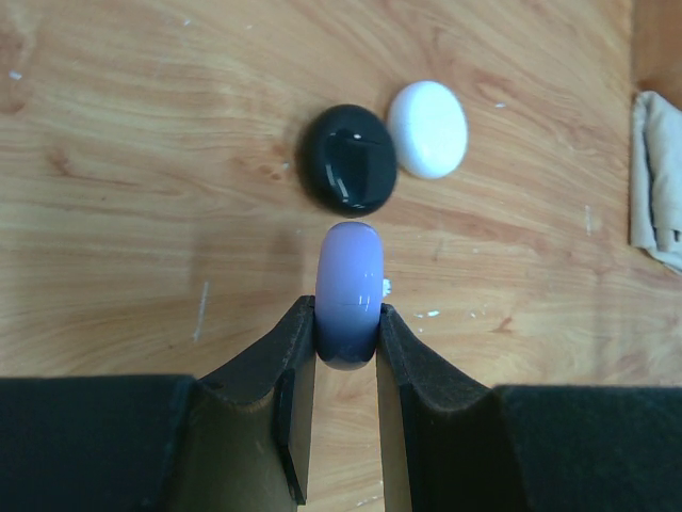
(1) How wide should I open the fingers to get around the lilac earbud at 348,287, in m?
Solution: It measures about 0.020 m.
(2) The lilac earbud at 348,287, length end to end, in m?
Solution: Roughly 0.046 m.
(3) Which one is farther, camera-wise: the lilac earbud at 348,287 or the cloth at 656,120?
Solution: The cloth is farther.
